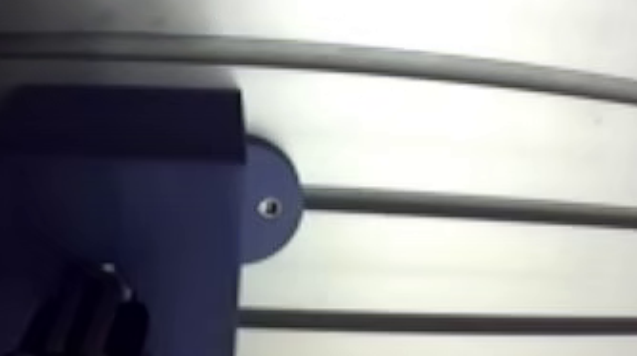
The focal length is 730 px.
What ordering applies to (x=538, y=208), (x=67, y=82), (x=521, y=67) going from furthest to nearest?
(x=538, y=208) > (x=521, y=67) > (x=67, y=82)

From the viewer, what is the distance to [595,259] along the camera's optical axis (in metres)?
0.28

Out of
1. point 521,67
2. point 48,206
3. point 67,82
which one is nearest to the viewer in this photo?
point 48,206

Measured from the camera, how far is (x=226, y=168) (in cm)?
17.3

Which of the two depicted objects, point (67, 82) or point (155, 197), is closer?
point (155, 197)

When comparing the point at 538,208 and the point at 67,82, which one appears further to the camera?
the point at 538,208

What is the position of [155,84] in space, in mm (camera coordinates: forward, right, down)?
(233, -52, -31)

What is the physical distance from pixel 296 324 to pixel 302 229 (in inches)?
1.66

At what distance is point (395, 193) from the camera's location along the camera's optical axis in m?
0.27

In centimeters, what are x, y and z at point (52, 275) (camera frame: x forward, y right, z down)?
(17.7, -6.8, 2.5)

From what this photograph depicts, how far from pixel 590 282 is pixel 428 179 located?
0.09 metres

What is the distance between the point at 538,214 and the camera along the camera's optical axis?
0.27 meters

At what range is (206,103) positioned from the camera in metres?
0.22

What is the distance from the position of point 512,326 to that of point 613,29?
0.12m

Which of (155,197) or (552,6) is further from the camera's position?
(552,6)

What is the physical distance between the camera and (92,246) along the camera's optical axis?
0.18 m

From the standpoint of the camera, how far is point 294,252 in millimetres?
262

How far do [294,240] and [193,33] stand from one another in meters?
0.08

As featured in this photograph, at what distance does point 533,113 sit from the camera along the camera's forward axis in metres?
0.25

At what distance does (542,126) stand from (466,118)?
0.098ft

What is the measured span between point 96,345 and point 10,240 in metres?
0.05

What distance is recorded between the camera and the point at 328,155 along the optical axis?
0.25 metres

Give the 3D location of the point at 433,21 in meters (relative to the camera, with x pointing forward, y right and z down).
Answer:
(0.235, 0.038, -0.051)
